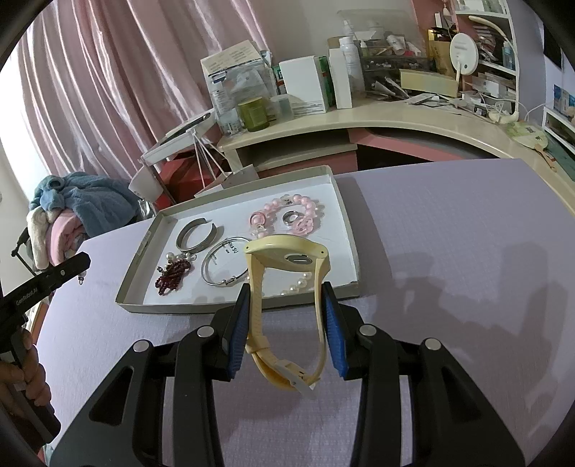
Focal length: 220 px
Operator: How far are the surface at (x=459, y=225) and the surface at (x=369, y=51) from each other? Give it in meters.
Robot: 0.768
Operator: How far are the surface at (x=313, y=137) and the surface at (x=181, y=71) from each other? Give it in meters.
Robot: 0.633
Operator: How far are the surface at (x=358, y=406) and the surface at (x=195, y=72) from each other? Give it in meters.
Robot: 1.088
